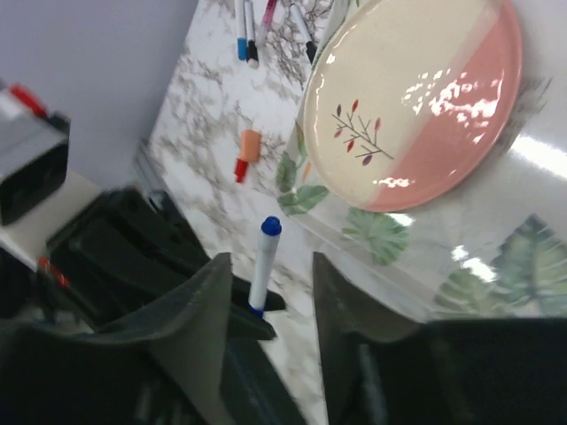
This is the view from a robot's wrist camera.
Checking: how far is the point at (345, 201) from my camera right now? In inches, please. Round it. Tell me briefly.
Approximately 13 in.

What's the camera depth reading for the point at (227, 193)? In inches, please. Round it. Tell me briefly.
Approximately 20 in.

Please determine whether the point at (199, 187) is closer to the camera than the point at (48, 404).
No

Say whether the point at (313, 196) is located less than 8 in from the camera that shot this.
No

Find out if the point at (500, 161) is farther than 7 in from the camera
Yes

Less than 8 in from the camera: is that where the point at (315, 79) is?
No

